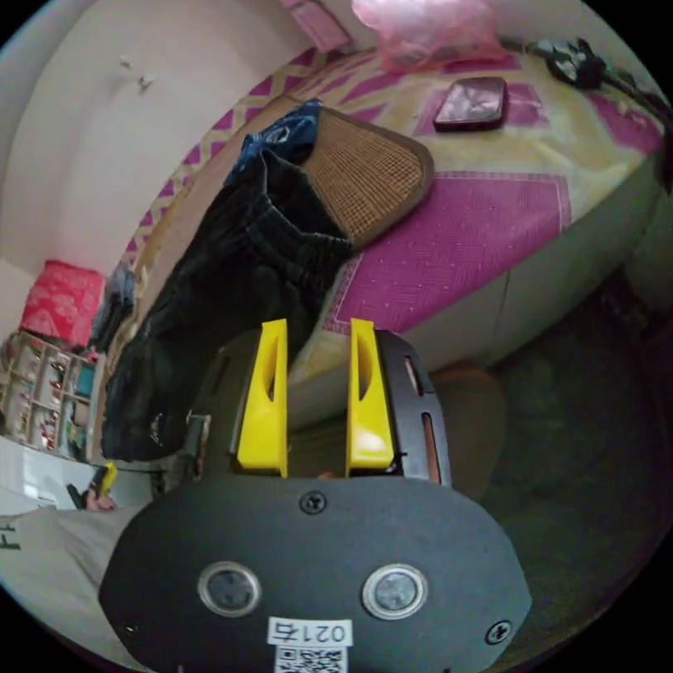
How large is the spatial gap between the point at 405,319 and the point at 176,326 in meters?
0.351

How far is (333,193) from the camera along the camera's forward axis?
0.274 metres

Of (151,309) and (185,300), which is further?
(151,309)

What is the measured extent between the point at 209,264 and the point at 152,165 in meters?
2.285

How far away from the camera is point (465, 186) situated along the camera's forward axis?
0.585 ft

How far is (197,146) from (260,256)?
218.8cm

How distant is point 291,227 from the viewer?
0.226 m

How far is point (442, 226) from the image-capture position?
18.3cm

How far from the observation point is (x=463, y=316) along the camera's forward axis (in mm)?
181

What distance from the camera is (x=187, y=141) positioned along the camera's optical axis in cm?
128.5

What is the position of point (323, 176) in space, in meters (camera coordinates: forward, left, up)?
(0.305, 0.016, 0.244)

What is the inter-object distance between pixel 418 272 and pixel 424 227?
1.90 inches

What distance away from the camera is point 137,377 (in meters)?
0.440

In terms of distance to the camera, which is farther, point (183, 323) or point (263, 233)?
point (183, 323)

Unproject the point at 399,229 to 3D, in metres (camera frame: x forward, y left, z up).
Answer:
(0.206, -0.062, 0.101)

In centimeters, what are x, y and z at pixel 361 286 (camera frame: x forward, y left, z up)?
(21.0, -2.3, 4.5)

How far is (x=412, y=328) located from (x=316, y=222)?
14.9 cm

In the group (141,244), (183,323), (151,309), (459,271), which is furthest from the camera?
(141,244)

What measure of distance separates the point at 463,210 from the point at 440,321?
10.5cm

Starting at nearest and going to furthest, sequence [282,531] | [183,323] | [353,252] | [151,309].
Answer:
[282,531], [353,252], [183,323], [151,309]

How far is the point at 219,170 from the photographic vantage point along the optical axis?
0.898m

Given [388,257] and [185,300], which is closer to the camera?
[388,257]

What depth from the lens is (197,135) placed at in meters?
1.281
